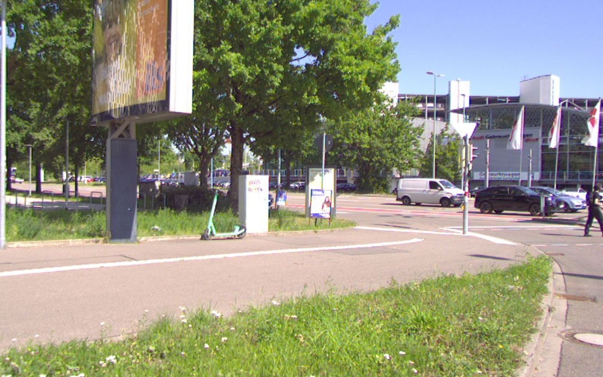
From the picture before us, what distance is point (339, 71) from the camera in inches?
840

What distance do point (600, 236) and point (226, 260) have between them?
14828mm

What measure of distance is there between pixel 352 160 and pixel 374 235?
49.1 metres

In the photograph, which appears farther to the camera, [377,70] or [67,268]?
[377,70]

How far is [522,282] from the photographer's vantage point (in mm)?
8311

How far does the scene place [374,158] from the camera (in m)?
61.5

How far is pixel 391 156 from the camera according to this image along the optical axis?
204 ft

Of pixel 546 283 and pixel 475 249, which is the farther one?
pixel 475 249

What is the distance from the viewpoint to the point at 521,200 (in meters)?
32.3

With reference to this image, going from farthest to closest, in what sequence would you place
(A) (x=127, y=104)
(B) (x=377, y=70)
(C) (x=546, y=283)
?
(B) (x=377, y=70), (A) (x=127, y=104), (C) (x=546, y=283)

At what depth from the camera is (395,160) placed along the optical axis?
208 feet

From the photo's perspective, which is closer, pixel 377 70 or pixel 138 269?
pixel 138 269

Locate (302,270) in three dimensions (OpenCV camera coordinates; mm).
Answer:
(-15, 1242, 8674)

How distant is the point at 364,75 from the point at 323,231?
6.27 metres

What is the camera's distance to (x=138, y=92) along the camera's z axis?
1008cm

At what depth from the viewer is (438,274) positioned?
8.24 metres

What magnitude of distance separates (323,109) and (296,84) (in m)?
3.50

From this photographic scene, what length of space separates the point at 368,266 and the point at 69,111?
46.3 ft

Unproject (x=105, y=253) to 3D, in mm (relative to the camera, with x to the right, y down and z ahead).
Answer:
(-3498, 1131, 9215)

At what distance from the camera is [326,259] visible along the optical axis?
32.7 feet

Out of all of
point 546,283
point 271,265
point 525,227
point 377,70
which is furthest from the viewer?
point 525,227

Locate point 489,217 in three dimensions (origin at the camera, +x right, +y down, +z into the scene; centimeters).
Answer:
(942, 142, 2938)

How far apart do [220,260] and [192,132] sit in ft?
87.0
